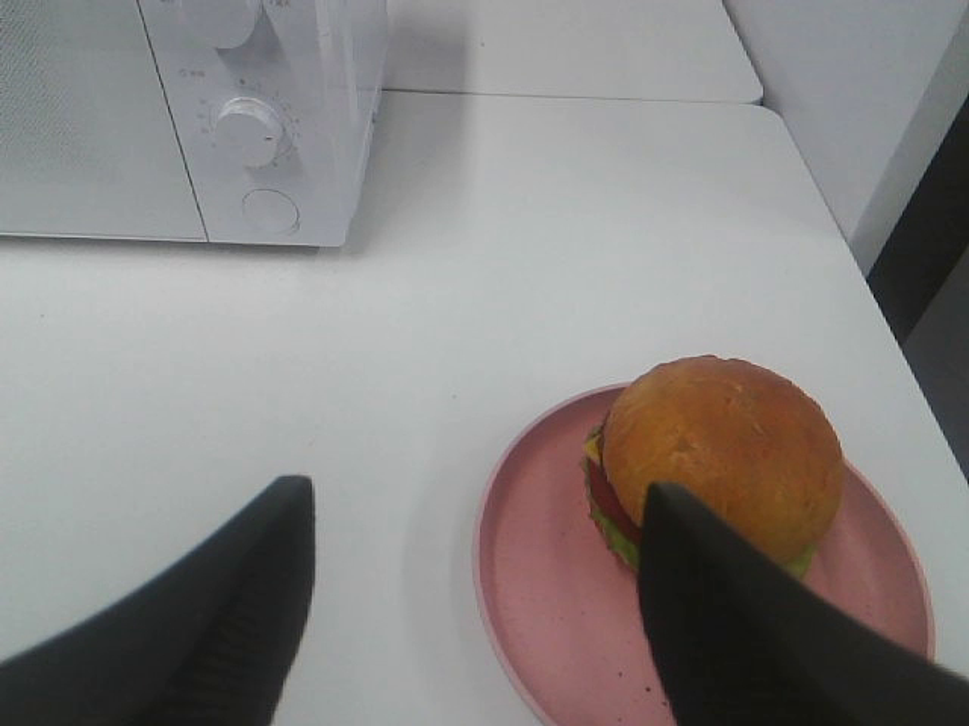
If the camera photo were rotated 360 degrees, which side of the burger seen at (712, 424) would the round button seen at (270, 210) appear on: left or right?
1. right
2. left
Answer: 2
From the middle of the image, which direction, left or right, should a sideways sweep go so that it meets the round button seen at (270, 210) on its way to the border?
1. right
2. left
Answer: 2
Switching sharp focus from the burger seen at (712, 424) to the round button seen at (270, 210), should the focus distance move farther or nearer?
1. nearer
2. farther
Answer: 2
